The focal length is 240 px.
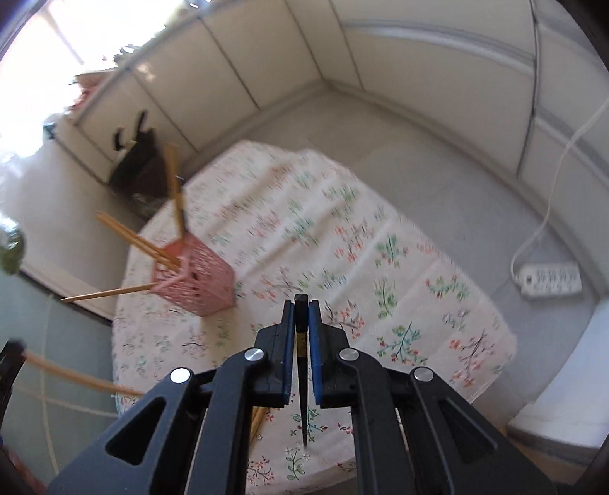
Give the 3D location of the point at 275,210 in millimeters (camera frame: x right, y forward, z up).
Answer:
(-46, 382, 59)

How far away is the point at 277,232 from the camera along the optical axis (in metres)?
0.352

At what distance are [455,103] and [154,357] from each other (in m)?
0.909

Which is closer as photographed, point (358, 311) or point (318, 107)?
point (358, 311)

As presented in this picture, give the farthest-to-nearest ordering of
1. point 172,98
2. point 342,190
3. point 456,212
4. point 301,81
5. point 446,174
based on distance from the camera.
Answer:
1. point 301,81
2. point 172,98
3. point 446,174
4. point 456,212
5. point 342,190

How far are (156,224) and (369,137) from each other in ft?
2.498

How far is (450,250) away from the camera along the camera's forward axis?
493mm

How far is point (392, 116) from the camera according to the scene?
81.8 centimetres

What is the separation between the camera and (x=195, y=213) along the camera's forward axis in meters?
0.466

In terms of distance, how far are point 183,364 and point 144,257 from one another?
0.306 meters

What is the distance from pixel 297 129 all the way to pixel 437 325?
1039mm

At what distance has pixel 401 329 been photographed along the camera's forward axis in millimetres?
221

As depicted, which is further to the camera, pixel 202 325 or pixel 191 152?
pixel 191 152

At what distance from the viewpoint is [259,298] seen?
12.10 inches

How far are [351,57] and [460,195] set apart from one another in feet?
2.294

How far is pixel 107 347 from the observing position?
405 millimetres

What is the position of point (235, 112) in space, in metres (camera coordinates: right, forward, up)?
(-0.361, 1.070, 0.711)

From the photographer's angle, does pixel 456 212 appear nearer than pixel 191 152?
Yes

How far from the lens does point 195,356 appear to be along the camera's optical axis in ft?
0.976

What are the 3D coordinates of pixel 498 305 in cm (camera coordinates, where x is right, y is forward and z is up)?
(42.7, 38.1, -12.5)

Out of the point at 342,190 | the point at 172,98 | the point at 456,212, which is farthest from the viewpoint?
the point at 172,98

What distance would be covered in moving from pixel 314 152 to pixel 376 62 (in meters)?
0.574

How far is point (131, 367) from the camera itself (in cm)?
33.1
